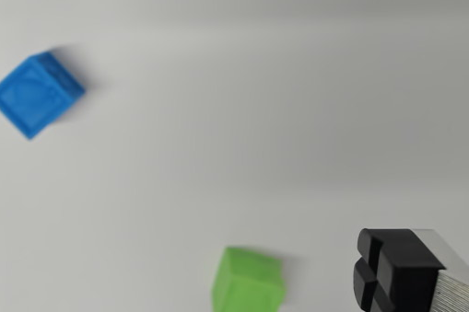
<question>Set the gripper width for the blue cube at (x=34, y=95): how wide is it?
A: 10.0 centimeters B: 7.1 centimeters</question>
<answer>B</answer>
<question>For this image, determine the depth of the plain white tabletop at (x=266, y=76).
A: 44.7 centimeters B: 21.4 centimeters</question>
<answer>A</answer>
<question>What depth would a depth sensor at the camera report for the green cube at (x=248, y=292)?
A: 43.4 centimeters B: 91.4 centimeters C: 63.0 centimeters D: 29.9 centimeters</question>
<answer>A</answer>
